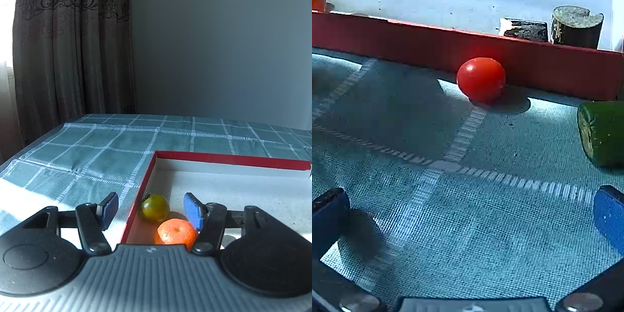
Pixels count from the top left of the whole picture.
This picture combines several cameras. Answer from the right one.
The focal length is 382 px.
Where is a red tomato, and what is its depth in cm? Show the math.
Position in the image: (480, 80)
Edge pixels: (456, 80), (505, 80)
Apparent span = 505 − 456 = 49 px
Real span ≈ 2.8 cm
Distance from the camera = focal length × real span ÷ apparent span = 382 × 2.8 ÷ 49 = 21.8 cm
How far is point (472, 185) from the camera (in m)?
0.165
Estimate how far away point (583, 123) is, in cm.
18.1
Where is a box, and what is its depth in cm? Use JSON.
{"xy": [435, 38], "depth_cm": 23.1}
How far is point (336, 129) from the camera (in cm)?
19.9
